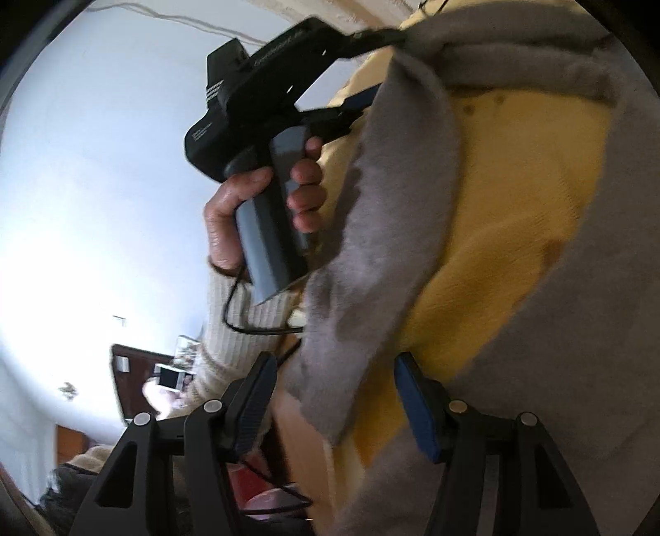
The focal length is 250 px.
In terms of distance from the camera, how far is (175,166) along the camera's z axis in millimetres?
737

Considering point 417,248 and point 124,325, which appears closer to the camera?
point 417,248

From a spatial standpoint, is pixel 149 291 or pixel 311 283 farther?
pixel 149 291

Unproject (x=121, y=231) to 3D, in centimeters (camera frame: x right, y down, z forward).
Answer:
(-92.7, -25.4, 79.6)

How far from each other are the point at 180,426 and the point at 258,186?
0.418ft

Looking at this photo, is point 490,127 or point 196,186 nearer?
point 490,127

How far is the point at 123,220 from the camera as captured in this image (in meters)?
0.773

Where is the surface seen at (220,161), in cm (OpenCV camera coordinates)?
(-7.3, -8.3, 13.6)

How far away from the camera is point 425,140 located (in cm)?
11.2

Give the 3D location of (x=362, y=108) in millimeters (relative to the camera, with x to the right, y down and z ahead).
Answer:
(23, -147, 166)

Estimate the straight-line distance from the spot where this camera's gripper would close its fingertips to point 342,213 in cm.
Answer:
8.7

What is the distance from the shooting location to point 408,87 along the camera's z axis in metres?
0.117

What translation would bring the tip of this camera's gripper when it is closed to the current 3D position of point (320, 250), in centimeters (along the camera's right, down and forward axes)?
(-1.0, -6.1, 3.3)

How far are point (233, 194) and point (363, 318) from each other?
105 millimetres

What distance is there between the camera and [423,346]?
4.08 inches

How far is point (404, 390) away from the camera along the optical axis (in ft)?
0.300

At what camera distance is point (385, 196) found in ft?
0.425

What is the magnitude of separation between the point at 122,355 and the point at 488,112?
194.8cm

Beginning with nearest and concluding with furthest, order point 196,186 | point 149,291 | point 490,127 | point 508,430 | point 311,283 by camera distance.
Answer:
point 508,430 < point 490,127 < point 311,283 < point 196,186 < point 149,291

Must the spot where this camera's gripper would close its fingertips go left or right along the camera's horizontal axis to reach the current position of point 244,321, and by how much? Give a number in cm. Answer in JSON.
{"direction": "left", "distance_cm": 6.8}

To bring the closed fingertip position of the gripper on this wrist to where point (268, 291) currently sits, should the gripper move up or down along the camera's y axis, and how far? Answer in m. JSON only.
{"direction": "up", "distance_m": 0.035}

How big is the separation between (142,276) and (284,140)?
123.4 centimetres

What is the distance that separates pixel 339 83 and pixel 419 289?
38.47 inches

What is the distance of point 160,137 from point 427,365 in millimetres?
1042

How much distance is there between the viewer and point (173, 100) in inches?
22.15

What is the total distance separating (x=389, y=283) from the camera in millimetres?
122

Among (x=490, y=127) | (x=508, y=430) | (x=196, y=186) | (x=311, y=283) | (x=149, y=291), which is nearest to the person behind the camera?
(x=508, y=430)
